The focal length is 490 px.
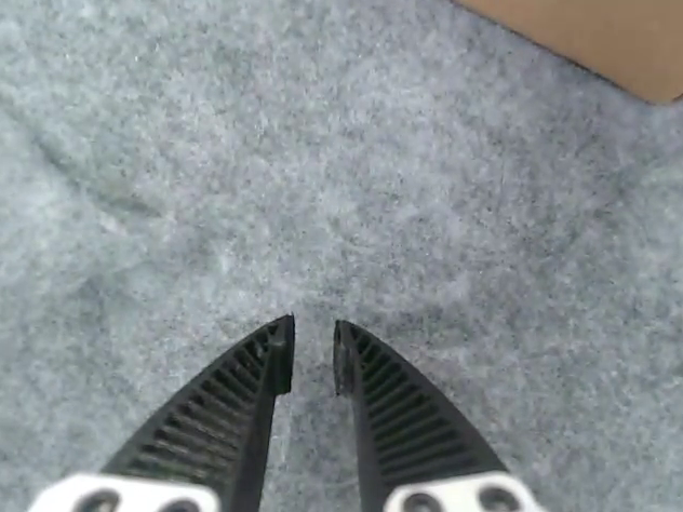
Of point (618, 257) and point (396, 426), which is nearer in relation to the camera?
point (396, 426)

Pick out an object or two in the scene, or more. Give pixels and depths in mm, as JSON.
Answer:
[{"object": "cardboard box", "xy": [601, 40], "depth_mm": 140}]

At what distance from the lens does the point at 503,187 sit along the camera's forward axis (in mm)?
150

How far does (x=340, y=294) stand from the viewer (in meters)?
0.144

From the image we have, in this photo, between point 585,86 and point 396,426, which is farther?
point 585,86

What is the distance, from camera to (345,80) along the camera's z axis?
5.91 inches

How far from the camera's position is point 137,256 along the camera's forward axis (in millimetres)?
140

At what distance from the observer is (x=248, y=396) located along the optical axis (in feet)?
0.334

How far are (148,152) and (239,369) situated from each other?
2.94 inches

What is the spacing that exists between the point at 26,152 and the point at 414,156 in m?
0.111

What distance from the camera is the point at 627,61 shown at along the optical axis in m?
0.143

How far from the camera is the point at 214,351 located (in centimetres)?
14.2

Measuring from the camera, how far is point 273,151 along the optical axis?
5.81 inches

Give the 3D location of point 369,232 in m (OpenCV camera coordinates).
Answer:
(0.008, -0.007, 0.147)

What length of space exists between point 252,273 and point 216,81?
0.193 ft

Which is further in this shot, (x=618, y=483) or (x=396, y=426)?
(x=618, y=483)

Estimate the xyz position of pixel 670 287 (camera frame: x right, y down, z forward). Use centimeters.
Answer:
(10.5, 1.0, 15.3)

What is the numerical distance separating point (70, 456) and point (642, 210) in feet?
0.608
